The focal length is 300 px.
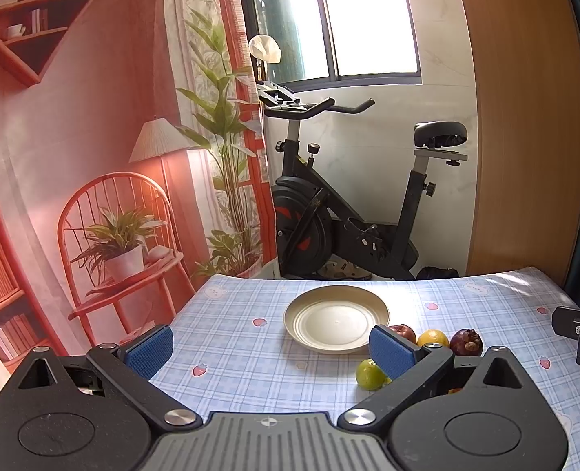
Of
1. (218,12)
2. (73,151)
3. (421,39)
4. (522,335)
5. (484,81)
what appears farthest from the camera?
(421,39)

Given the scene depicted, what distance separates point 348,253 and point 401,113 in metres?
0.699

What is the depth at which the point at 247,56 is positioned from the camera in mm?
1112

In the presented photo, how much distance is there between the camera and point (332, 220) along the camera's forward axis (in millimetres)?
1389

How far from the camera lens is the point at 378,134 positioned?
1366 mm

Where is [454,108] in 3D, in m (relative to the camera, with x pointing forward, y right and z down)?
(1.104, 0.721, -0.559)

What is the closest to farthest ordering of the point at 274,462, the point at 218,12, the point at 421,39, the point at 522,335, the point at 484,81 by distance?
the point at 274,462 < the point at 522,335 < the point at 484,81 < the point at 218,12 < the point at 421,39

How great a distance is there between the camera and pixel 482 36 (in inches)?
19.57

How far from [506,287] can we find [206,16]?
130.9 cm

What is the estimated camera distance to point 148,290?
0.935 meters

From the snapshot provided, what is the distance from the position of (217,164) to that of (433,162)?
37.16 inches

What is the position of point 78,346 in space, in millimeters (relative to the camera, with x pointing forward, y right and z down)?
(729, -652, 336)

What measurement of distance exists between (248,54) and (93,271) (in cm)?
102.4

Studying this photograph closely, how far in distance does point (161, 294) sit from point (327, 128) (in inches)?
44.23

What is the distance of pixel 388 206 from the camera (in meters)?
1.485

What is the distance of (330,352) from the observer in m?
0.462

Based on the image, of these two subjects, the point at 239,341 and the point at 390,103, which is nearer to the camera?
the point at 239,341

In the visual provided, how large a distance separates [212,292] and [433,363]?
2.206 feet

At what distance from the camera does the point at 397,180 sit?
1.401 meters

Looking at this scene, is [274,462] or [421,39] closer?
[274,462]

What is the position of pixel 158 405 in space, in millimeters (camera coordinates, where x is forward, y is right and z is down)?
(59, -31, 40)

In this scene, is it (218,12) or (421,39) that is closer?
(218,12)

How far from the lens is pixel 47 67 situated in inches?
20.76
